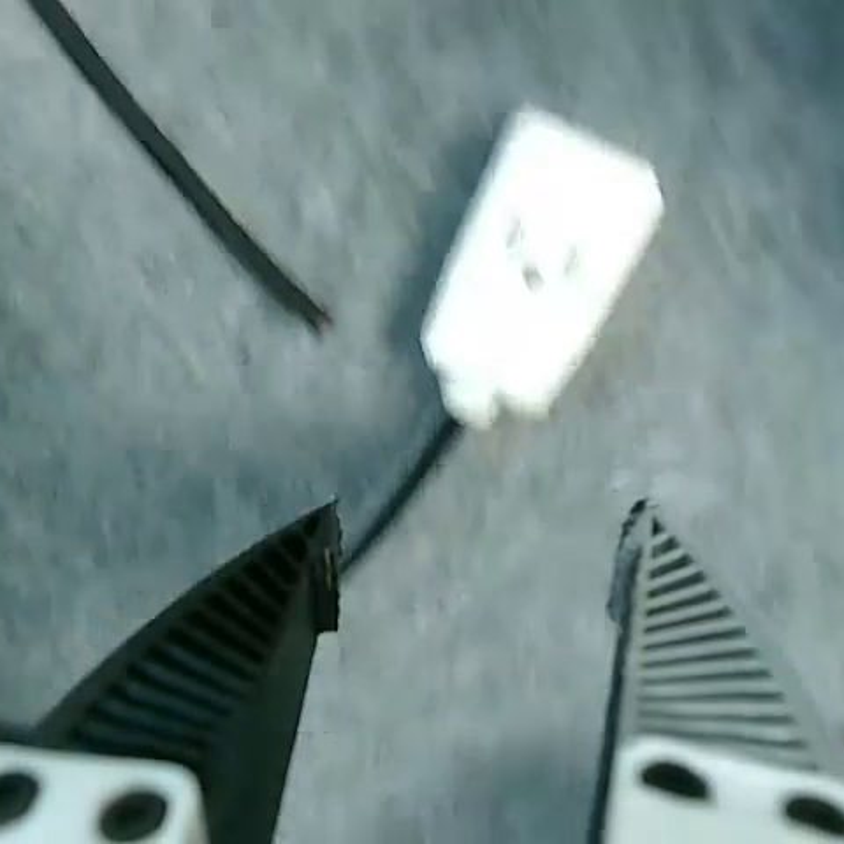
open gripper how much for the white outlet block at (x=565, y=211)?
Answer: Approximately 3.8 centimeters
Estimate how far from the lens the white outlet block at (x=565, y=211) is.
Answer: Approximately 17.1 centimeters
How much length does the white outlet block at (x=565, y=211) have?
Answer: Approximately 7.2 centimeters
